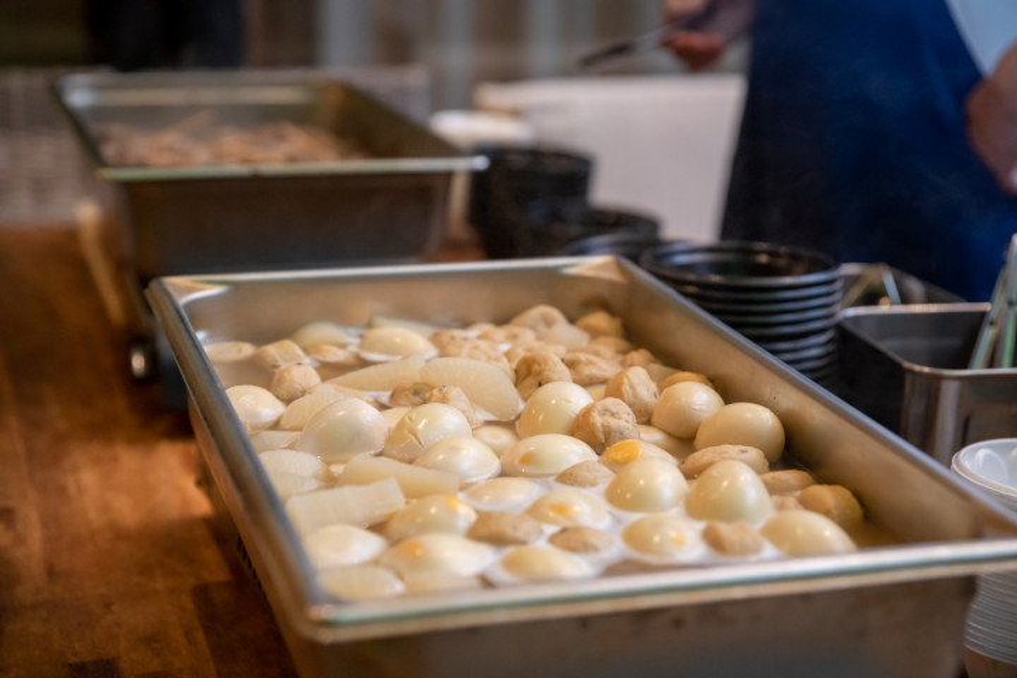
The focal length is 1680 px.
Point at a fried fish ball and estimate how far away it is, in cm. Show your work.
Pixel: (832, 503)
Opposite edges: (801, 490), (863, 516)
Size in pixels = √((863 - 801)² + (516 - 490)²) = 67 px
Physical size ≈ 3.3 cm
Depth = focal length × physical size / size in pixels = 1680 × 3.3 / 67 = 82.7 cm
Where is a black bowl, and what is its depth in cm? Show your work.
Pixel: (740, 266)
Opposite edges: (640, 262), (838, 270)
Size in pixels = √((838 - 640)² + (270 - 262)²) = 198 px
Physical size ≈ 13.8 cm
Depth = focal length × physical size / size in pixels = 1680 × 13.8 / 198 = 117.1 cm
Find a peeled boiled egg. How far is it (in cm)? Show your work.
Pixel: (438, 555)
Opposite edges: (379, 558), (493, 555)
Size in pixels = √((493 - 379)² + (558 - 555)²) = 114 px
Physical size ≈ 5.3 cm
Depth = focal length × physical size / size in pixels = 1680 × 5.3 / 114 = 78.1 cm
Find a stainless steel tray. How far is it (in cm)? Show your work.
Pixel: (266, 194)
Opposite edges: (84, 147), (444, 198)
Size in pixels = √((444 - 84)² + (198 - 147)²) = 364 px
Physical size ≈ 29.2 cm
Depth = focal length × physical size / size in pixels = 1680 × 29.2 / 364 = 134.8 cm
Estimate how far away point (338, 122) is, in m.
1.80
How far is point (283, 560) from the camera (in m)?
0.69
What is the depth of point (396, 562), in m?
0.78
